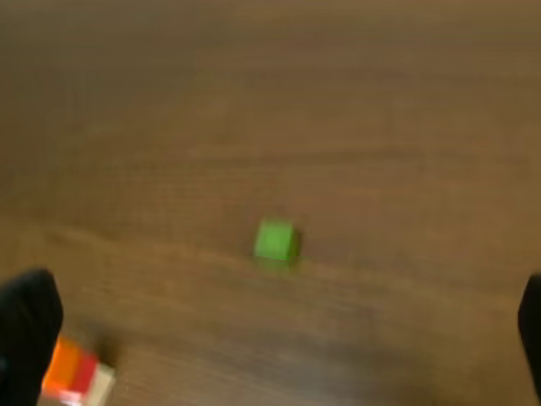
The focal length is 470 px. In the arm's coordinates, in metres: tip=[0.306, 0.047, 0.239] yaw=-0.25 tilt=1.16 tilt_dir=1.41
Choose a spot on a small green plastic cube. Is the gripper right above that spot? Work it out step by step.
Small green plastic cube: pixel (278, 238)
Spot straight below the gripper: below the picture
Gap right in the picture ~ -0.057 m
Gap up in the picture ~ 0.132 m
Picture right, in the arm's axes = (cos(yaw), sin(yaw)) = (cos(-0.25), sin(-0.25)) = (0.969, -0.247)
Picture up, in the arm's axes = (-sin(yaw), cos(yaw)) = (0.247, 0.969)
Move = gap right * picture right + gap up * picture up = -0.057 * (0.969, -0.247) + 0.132 * (0.247, 0.969) = (-0.023, 0.142) m
Goal = tip + move = (0.306, 0.047) + (-0.023, 0.142) = (0.283, 0.189) m
Distance to move = sqrt((-0.023)**2 + 0.142**2) = 0.144 m
Lined up (within 0.02 m)? 0.144 >= 0.02, so no
